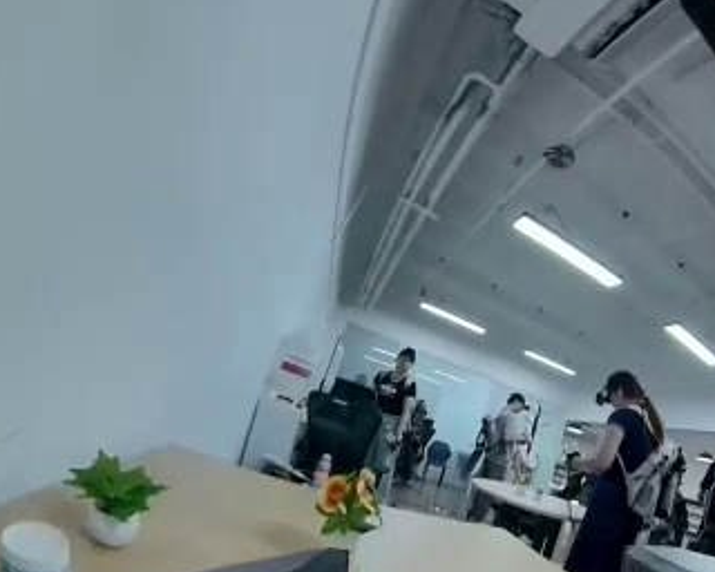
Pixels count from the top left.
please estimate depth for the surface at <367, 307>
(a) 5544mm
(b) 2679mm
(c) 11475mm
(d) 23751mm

a

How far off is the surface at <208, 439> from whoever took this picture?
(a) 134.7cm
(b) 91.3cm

a

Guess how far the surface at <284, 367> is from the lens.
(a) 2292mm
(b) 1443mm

a

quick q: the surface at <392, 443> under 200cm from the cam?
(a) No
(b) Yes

a

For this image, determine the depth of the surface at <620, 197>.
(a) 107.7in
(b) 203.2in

a

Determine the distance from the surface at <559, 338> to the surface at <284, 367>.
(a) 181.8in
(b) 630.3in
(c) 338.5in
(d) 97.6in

a

